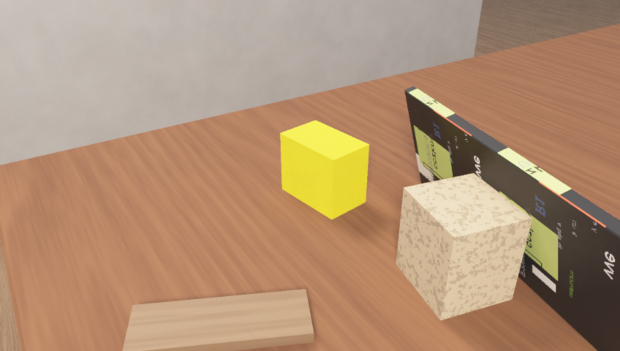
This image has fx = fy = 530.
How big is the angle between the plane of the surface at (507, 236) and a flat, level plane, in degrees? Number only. 90
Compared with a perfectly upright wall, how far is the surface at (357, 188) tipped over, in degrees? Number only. 0
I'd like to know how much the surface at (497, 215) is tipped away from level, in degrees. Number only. 0
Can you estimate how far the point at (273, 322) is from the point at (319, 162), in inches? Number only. 4.0
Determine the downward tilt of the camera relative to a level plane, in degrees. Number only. 30
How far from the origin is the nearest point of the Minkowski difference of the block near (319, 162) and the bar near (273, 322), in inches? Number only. 2.7
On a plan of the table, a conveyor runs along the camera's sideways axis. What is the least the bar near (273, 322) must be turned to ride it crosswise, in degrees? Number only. 82
